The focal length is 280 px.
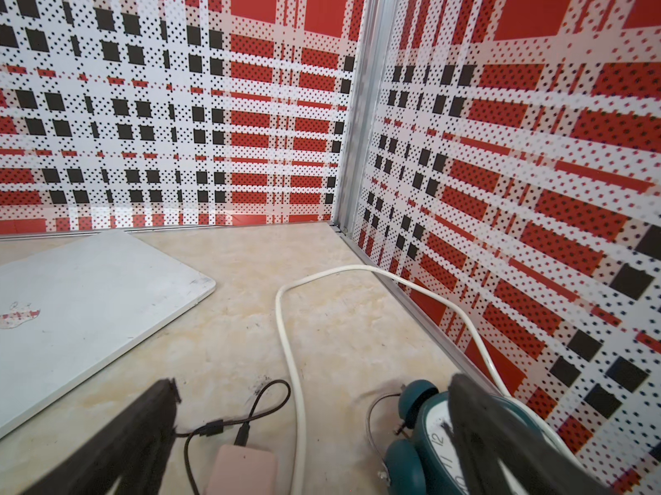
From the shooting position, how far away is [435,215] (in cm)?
42.4

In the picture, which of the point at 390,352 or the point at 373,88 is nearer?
the point at 390,352

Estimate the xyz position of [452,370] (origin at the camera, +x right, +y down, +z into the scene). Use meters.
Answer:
(0.125, 0.120, 0.303)

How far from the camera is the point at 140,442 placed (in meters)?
0.076

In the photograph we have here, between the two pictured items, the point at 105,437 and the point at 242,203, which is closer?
the point at 105,437

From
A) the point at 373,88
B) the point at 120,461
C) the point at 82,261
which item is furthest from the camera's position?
the point at 373,88

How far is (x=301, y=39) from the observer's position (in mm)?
453

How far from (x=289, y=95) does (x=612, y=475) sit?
1.929 feet

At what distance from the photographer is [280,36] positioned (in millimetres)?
438

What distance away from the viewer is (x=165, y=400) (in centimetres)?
9.0

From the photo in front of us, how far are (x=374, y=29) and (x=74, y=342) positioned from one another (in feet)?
1.912

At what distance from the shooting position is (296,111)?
50.5 centimetres

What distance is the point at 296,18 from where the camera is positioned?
0.435 metres

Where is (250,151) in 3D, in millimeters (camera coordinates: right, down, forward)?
(-151, -167, 503)

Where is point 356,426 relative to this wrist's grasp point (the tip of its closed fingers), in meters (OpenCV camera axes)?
(0.028, 0.089, 0.139)

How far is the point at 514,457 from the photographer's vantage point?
0.238ft

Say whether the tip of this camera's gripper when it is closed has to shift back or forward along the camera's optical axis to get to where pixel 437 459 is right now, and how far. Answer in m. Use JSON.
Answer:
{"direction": "forward", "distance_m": 0.077}

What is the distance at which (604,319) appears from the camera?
26.9 centimetres

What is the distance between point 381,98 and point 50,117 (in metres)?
0.524

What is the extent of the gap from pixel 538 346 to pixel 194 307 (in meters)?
0.378

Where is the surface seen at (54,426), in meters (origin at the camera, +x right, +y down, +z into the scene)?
(-0.200, 0.121, 0.186)

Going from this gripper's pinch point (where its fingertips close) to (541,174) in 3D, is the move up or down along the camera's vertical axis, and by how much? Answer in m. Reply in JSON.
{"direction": "up", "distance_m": 0.119}

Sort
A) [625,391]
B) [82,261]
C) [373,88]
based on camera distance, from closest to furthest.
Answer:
[625,391], [82,261], [373,88]

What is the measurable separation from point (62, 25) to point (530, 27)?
0.556m

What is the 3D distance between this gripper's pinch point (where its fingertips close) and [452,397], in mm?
50

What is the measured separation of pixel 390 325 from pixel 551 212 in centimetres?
19.7
